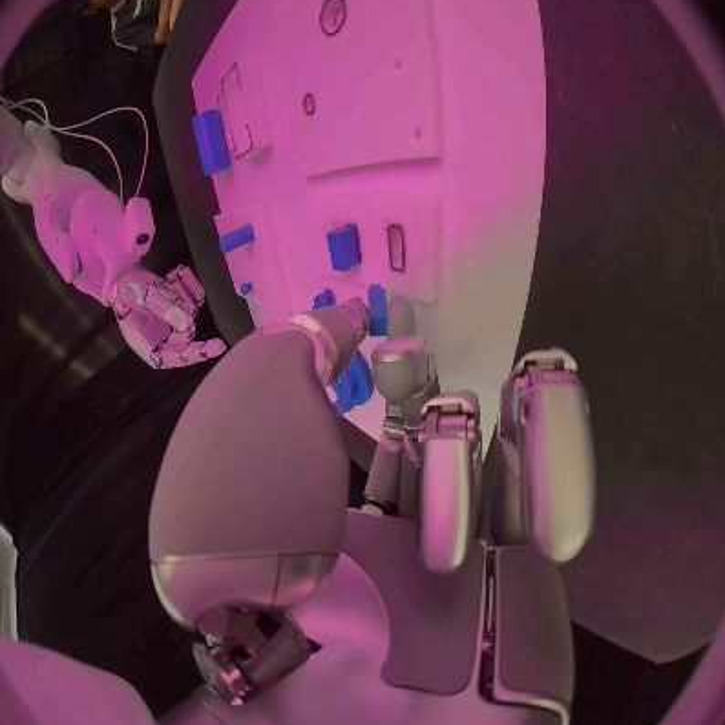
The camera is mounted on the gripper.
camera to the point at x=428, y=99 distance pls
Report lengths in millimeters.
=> 93
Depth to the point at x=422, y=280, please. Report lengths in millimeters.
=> 148
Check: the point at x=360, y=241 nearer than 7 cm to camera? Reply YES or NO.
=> NO.
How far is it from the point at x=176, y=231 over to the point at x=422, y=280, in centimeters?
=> 107.7
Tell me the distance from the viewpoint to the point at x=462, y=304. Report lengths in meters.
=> 0.144
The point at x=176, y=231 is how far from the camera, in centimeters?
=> 77.5
